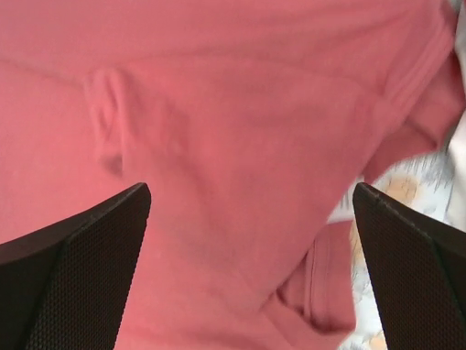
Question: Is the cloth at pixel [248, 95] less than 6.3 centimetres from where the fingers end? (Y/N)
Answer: N

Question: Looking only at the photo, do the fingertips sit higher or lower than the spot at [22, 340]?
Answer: higher

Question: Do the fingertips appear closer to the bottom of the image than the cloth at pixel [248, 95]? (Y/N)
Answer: Y

